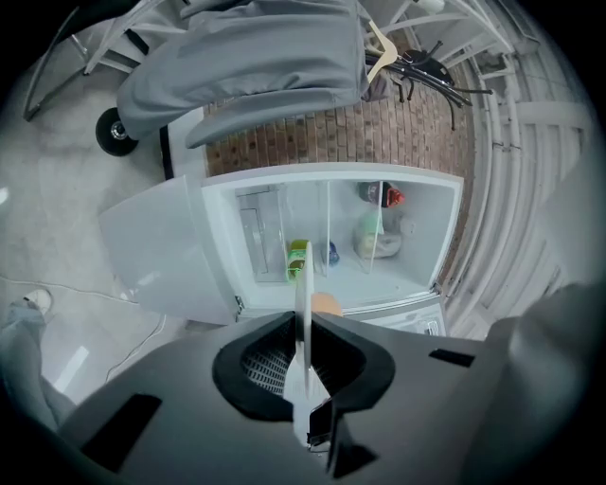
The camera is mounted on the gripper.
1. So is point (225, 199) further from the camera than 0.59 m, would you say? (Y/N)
N
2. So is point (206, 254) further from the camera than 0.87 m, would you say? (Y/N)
N
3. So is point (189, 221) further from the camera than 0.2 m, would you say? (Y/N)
Y
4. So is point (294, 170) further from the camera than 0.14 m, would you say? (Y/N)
Y
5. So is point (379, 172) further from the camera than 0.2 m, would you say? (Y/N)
Y
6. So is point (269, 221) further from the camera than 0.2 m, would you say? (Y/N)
Y
